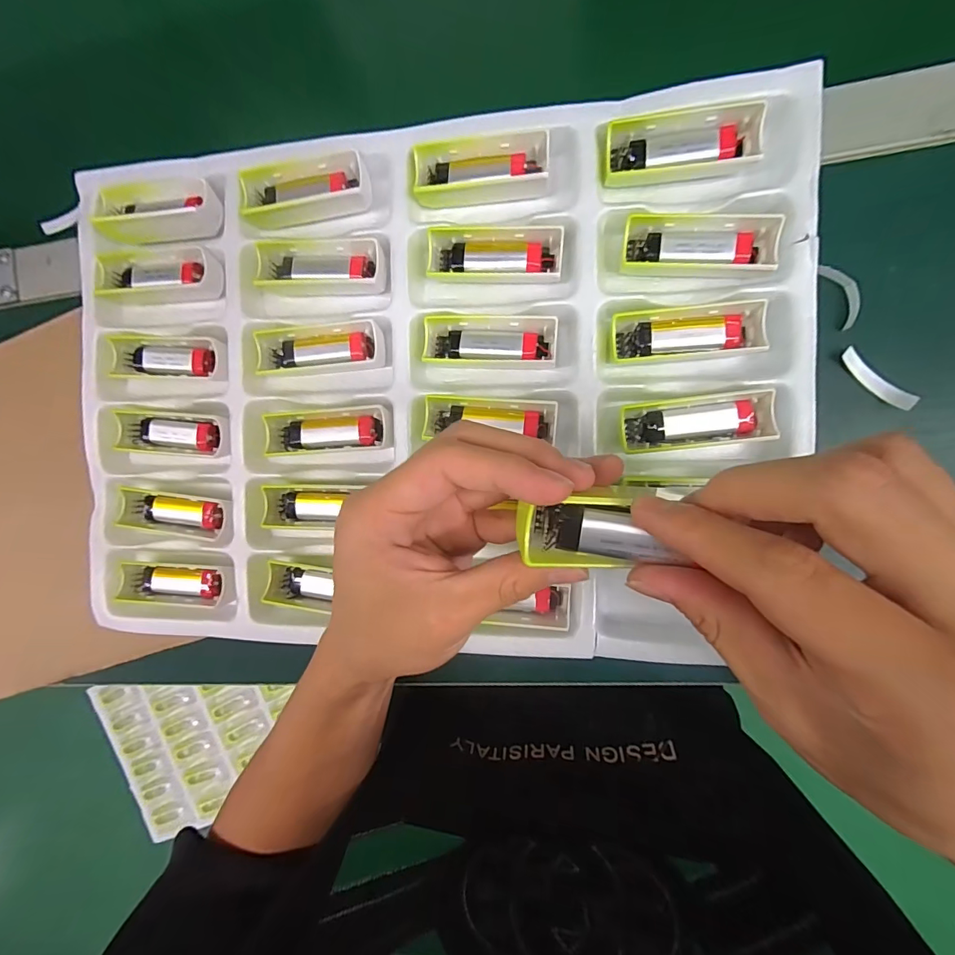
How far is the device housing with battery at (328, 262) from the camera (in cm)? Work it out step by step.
Edges: (256, 270), (386, 264)
True span ~ 8.2 cm
Span in pixels = sqrt((386 - 256)**2 + (270 - 264)**2) = 130 px
Focal length ~ 450 px
Distance = focal length * true span / span in pixels = 450 * 8.2 / 130 = 28.4 cm
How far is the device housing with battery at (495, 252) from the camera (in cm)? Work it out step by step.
Edges: (428, 252), (562, 252)
True span ~ 8.0 cm
Span in pixels = 562 - 428 = 134 px
Distance = focal length * true span / span in pixels = 450 * 8.0 / 134 = 26.9 cm
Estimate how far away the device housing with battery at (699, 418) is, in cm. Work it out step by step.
Edges: (621, 430), (774, 412)
True span ~ 8.8 cm
Span in pixels = sqrt((774 - 621)**2 + (430 - 412)**2) = 154 px
Distance = focal length * true span / span in pixels = 450 * 8.8 / 154 = 25.7 cm
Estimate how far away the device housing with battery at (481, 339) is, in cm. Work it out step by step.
Edges: (423, 338), (555, 341)
True span ~ 8.1 cm
Span in pixels = sqrt((555 - 423)**2 + (341 - 338)**2) = 132 px
Distance = focal length * true span / span in pixels = 450 * 8.1 / 132 = 27.6 cm
